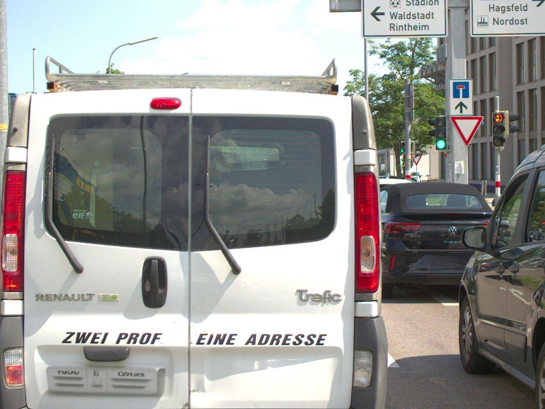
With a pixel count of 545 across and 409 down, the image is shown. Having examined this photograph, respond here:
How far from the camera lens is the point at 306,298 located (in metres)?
5.25

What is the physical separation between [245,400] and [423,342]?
20.6 ft

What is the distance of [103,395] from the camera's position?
524 centimetres

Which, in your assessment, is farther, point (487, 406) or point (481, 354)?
point (481, 354)

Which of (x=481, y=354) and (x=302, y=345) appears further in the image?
(x=481, y=354)

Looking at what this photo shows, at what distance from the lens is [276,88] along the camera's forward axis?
5470mm

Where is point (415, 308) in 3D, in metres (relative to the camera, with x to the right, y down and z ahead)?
(1.76, 1.27, 14.39)

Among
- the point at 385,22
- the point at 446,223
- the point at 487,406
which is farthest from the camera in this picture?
the point at 385,22

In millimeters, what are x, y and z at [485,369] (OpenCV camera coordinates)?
(1631, 1254, 8977)

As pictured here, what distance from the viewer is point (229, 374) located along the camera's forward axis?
5244 millimetres

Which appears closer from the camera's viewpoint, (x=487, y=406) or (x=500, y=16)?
(x=487, y=406)

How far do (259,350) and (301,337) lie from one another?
199 mm

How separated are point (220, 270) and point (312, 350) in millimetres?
537

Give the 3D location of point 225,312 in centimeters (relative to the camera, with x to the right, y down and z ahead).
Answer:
(-21, 48, 526)

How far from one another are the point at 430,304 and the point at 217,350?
32.2 ft

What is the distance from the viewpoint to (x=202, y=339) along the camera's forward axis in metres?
5.21

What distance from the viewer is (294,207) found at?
7500 millimetres

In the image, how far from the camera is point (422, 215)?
48.6ft

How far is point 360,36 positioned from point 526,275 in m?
21.6

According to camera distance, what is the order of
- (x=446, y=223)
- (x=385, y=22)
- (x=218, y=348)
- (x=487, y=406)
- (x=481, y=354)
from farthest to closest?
(x=385, y=22) > (x=446, y=223) > (x=481, y=354) > (x=487, y=406) > (x=218, y=348)

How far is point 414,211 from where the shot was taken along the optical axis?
14.9 metres

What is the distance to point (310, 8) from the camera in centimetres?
2846

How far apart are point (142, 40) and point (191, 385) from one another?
62860 mm
